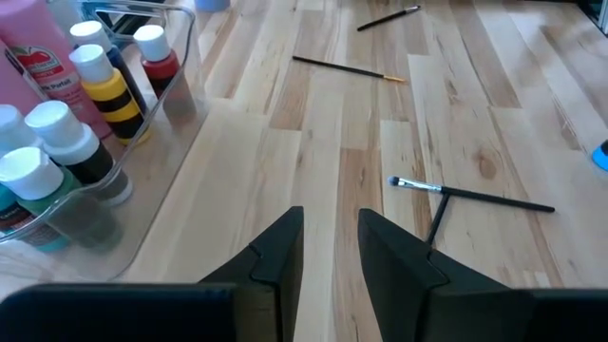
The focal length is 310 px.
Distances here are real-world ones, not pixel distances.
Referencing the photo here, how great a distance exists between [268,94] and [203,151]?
4.45 inches

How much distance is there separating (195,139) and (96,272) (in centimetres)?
15.6

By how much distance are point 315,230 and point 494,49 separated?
0.404 metres

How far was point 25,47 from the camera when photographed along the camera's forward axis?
0.791ft

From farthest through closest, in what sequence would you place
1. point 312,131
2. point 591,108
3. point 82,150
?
point 591,108
point 312,131
point 82,150

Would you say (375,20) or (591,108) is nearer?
(591,108)

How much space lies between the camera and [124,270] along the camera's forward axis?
0.248 m

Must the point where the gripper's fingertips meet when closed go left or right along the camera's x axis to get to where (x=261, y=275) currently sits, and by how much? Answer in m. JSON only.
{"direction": "left", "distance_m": 0.019}

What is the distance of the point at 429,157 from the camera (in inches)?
12.81

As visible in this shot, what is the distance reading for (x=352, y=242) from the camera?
0.872 feet

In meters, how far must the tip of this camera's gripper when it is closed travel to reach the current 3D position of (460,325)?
0.062

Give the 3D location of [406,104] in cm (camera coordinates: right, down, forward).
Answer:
(12.3, -8.6, 37.8)

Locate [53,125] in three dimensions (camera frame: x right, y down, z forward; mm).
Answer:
(-172, -32, 207)

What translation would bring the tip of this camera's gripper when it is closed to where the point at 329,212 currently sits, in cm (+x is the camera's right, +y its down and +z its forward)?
(1.1, 1.7, 17.4)

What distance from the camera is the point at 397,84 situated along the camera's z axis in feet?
1.317

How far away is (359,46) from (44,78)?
376 mm

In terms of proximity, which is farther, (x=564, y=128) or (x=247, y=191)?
(x=564, y=128)

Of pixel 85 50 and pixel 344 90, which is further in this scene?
pixel 344 90

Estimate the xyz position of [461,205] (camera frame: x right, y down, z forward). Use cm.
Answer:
(14.6, 3.0, 28.9)

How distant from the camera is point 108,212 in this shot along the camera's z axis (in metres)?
0.251

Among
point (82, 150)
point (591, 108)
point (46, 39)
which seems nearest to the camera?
point (82, 150)

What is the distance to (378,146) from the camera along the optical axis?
13.15 inches

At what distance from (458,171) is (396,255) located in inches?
10.94

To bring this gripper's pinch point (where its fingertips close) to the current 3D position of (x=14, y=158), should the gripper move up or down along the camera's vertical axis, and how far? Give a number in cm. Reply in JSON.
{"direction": "up", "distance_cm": 2.8}

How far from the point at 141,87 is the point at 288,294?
0.404 meters

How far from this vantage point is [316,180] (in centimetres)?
30.6

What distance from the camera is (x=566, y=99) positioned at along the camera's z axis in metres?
0.387
